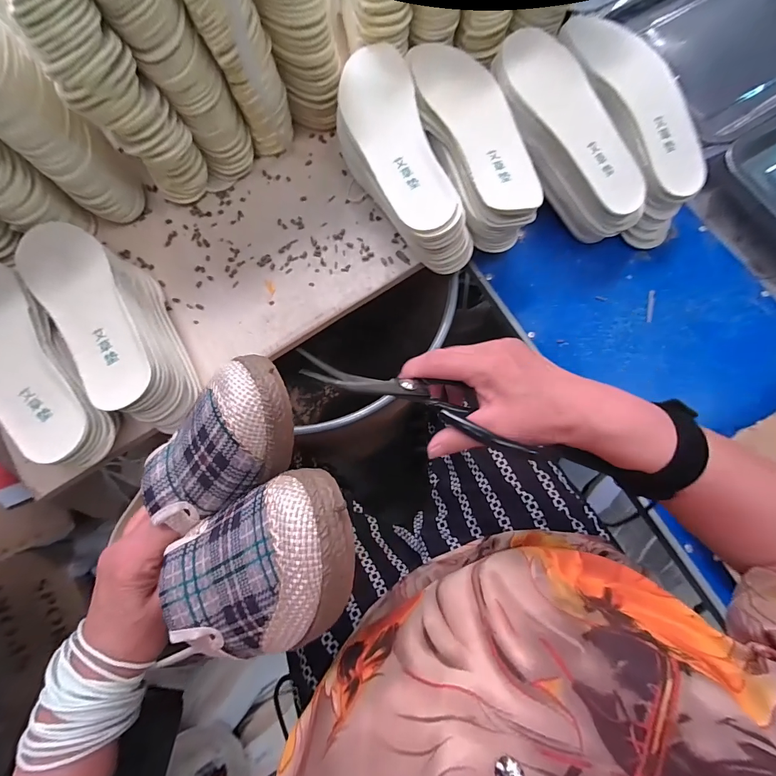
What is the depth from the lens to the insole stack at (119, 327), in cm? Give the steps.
Edge pixels: (52, 221), (173, 433)
Physical size across the view ≈ 26.9 cm
Size in pixels = sqrt((173 - 52)^2 + (433 - 221)^2) = 244 px
Focal length ≈ 360 px
Distance from the camera = focal length * physical size / size in pixels = 360 * 26.9 / 244 = 39.7 cm
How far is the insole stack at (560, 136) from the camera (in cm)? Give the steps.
Edge pixels: (509, 35), (622, 231)
Physical size across the view ≈ 27.0 cm
Size in pixels = sqrt((622 - 509)^2 + (231 - 35)^2) = 226 px
Distance from the camera = focal length * physical size / size in pixels = 360 * 27.0 / 226 = 43.0 cm
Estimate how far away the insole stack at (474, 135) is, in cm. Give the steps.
Edge pixels: (423, 43), (508, 250)
Physical size across the view ≈ 26.9 cm
Size in pixels = sqrt((508 - 423)^2 + (250 - 43)^2) = 224 px
Distance from the camera = focal length * physical size / size in pixels = 360 * 26.9 / 224 = 43.2 cm
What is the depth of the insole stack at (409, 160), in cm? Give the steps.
Edge pixels: (353, 52), (442, 274)
Physical size across the view ≈ 28.5 cm
Size in pixels = sqrt((442 - 353)^2 + (274 - 52)^2) = 239 px
Distance from the camera = focal length * physical size / size in pixels = 360 * 28.5 / 239 = 42.9 cm
